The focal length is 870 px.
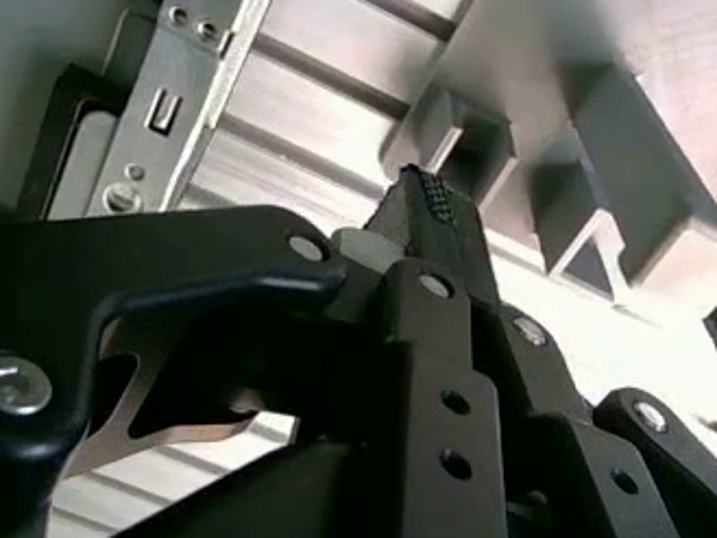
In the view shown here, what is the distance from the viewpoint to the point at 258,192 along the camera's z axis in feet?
1.313

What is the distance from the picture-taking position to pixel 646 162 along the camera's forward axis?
0.288 metres

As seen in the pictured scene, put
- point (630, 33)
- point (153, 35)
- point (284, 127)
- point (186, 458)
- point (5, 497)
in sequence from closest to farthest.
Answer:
point (5, 497) → point (153, 35) → point (630, 33) → point (284, 127) → point (186, 458)

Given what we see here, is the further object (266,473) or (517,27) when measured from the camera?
(517,27)

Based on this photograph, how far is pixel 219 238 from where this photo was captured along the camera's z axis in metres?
0.110

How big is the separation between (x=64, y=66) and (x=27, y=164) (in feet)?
0.098

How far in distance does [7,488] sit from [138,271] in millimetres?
31

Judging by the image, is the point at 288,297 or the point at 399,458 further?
the point at 288,297

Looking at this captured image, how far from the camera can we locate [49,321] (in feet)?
0.277

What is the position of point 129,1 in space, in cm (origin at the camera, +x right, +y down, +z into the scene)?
(-5.3, -6.2, 20.0)

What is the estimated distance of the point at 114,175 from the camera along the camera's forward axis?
209 mm

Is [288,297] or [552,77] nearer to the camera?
[288,297]

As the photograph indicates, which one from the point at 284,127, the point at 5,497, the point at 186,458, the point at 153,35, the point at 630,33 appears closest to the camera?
the point at 5,497

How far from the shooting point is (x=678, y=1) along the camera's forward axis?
340 millimetres

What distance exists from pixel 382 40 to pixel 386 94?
2.4cm

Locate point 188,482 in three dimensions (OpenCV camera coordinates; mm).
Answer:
(-98, 123, 496)

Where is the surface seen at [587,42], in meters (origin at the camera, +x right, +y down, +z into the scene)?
(0.093, -0.092, 0.351)

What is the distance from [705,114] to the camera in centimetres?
36.3

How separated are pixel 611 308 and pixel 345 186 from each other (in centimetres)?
14.4

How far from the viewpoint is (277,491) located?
82 mm

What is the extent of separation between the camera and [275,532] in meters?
0.077

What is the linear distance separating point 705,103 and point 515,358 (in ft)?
0.933

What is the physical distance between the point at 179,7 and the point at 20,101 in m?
0.054
